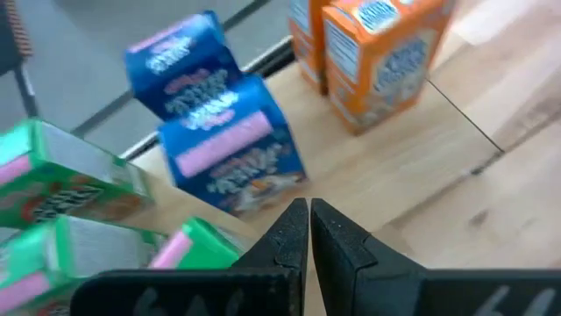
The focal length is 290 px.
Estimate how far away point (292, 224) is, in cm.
8.1
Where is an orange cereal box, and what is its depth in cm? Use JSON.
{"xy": [382, 32], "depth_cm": 16.5}
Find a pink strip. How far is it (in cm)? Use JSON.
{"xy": [254, 127], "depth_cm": 15.4}
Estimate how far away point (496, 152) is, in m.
0.246
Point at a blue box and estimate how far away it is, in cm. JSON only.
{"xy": [181, 66], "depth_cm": 18.7}
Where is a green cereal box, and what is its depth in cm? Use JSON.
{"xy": [63, 178], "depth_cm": 19.9}
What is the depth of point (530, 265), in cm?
24.8
